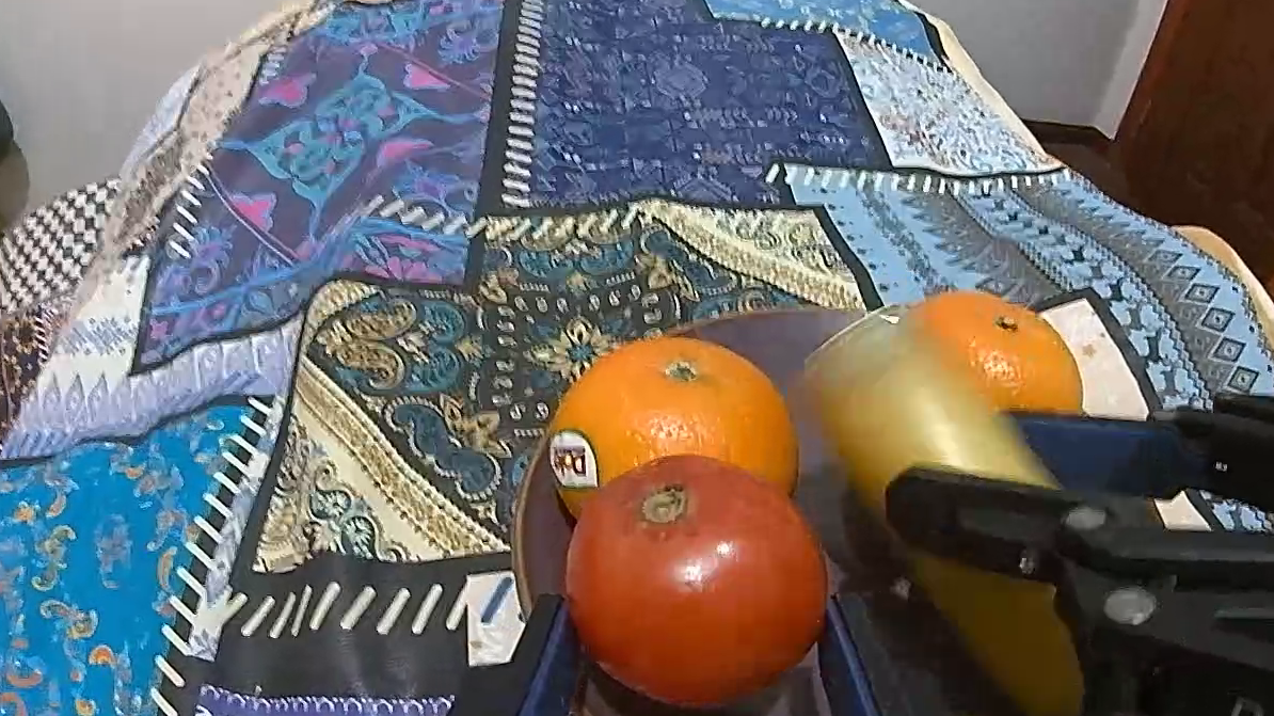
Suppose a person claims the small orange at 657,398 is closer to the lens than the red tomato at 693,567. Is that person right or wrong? wrong
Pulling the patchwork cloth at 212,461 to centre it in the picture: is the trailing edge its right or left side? left
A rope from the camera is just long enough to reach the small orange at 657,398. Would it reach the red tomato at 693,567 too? yes
